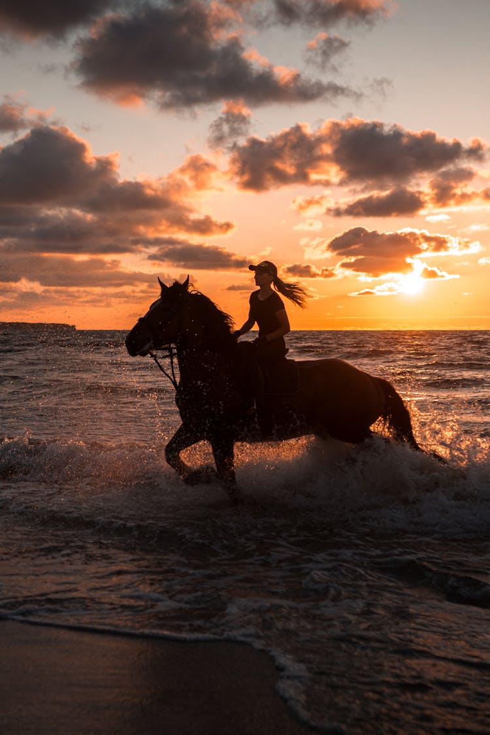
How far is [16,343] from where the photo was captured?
6581 centimetres

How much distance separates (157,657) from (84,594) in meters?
1.17

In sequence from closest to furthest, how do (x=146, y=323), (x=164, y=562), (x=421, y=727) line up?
(x=421, y=727)
(x=164, y=562)
(x=146, y=323)

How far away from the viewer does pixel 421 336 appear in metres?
75.9

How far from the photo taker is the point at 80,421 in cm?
1400

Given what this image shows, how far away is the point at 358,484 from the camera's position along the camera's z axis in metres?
7.75

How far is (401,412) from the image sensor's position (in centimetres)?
818

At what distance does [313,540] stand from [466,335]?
7667cm

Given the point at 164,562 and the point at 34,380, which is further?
the point at 34,380

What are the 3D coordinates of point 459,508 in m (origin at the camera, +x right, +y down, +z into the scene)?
(2.57, 1.69, 7.01)

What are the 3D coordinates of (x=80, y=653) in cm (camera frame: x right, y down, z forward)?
(-100, 173, 354)

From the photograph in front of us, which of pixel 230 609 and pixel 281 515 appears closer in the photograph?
pixel 230 609

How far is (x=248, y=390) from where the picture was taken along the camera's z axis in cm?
734

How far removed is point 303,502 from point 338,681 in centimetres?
427

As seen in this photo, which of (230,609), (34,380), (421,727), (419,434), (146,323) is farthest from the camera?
(34,380)

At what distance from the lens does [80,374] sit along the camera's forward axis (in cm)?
2598

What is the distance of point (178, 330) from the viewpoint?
699 centimetres

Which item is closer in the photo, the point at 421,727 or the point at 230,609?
the point at 421,727

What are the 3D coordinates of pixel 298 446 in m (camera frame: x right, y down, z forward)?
(0.82, 1.21, 8.97)

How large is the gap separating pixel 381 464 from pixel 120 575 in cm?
411

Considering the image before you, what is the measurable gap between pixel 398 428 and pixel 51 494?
482cm

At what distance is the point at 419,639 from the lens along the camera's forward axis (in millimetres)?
3715

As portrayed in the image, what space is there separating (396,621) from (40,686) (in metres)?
2.29
